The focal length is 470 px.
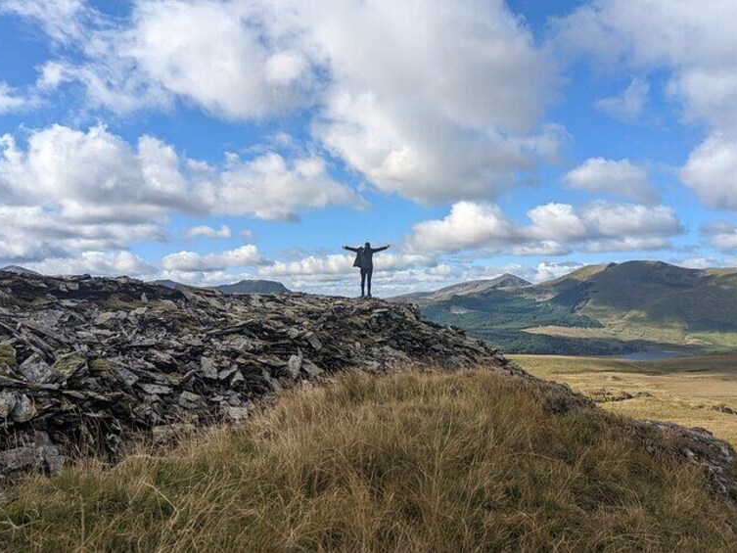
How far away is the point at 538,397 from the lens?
11.0m

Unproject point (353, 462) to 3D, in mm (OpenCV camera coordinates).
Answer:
(-181, 2312, 5859)

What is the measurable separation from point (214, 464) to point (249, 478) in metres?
0.64

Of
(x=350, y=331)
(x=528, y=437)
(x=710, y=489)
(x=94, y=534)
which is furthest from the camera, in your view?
(x=350, y=331)

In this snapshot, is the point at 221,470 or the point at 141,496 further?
the point at 221,470

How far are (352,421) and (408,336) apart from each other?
16.4 m

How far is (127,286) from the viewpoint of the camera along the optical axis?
80.5 ft

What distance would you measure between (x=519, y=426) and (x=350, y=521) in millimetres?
4155

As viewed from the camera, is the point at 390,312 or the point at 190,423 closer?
the point at 190,423

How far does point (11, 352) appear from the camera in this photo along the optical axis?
1176cm

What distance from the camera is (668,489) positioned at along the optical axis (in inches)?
315

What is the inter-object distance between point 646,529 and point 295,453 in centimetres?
451

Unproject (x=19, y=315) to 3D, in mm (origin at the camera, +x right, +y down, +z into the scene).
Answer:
(-12348, 1401, 16793)

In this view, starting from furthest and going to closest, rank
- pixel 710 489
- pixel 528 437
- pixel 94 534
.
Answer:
pixel 710 489
pixel 528 437
pixel 94 534

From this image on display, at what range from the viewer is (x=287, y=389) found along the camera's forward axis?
13.4m

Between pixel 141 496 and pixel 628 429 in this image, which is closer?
pixel 141 496

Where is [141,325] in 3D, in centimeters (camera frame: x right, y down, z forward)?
(-877, 191, 1833)

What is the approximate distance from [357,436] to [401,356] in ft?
46.3

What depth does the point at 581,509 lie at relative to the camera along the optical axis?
607 cm

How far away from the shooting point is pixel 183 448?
7.08 meters

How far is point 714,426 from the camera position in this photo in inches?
1919

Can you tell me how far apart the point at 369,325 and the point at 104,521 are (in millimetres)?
19630

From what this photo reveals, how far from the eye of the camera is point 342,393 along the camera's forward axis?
10.0 m
